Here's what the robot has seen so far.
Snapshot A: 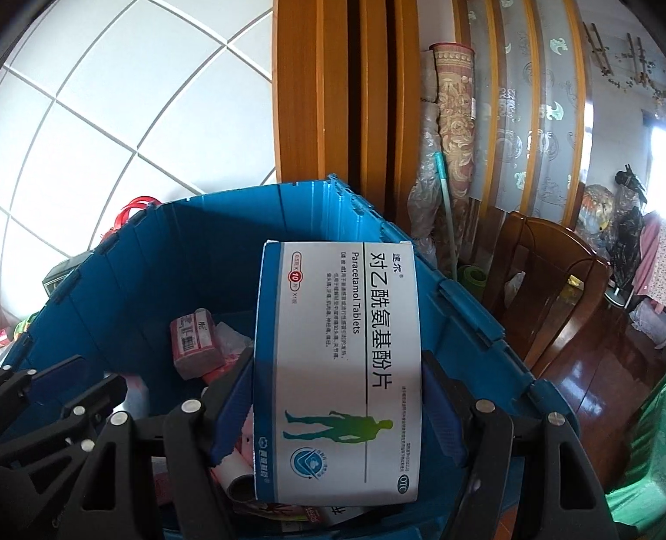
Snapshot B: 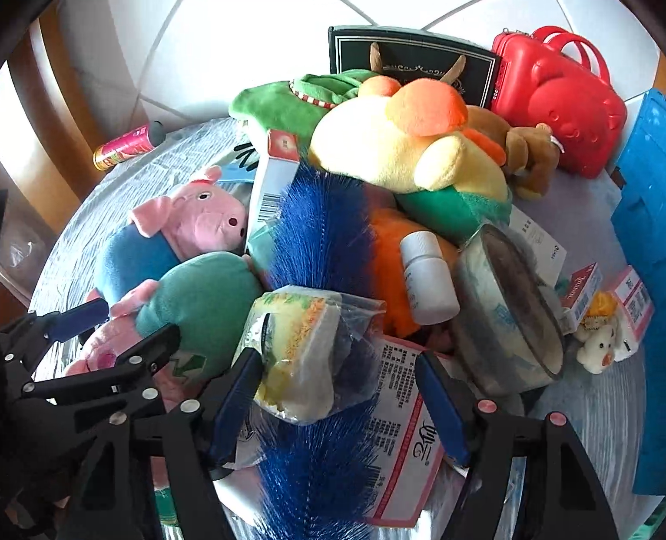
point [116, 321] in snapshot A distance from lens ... 27.5 cm
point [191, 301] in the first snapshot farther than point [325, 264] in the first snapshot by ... 44.1 cm
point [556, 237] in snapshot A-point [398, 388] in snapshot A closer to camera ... point [398, 388] in snapshot A
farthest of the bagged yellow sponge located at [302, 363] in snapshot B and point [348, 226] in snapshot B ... point [348, 226] in snapshot B
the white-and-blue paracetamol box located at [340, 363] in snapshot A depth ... 9.8 cm
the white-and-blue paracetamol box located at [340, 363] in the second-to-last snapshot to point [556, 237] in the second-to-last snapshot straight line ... 83.7 cm
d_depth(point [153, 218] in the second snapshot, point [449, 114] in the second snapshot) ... 8.3 cm
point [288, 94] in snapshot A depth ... 62.8 cm
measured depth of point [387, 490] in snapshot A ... 7.5 cm
